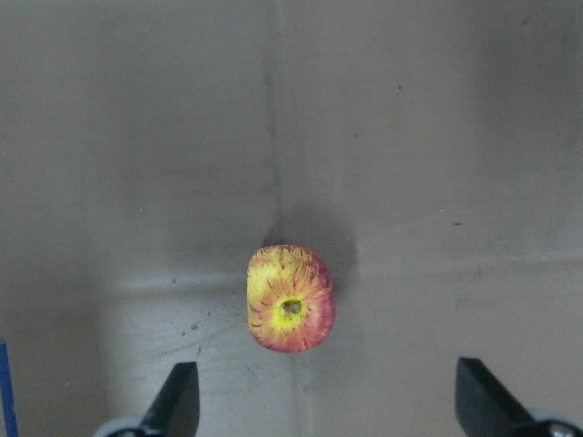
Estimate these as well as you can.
- lateral delta fingertips to the yellow-streaked apple
Use mm.
- For the yellow-streaked apple: 15 millimetres to the left.
- How far is the yellow-streaked apple from the tool's pointing line, up or down, in the wrist camera image? Use mm.
- That's 5 millimetres up, gripper frame.
- What is the depth gap between the gripper fingertips and the yellow-streaked apple, along the approach direction only? Use mm.
- It's 95 millimetres.
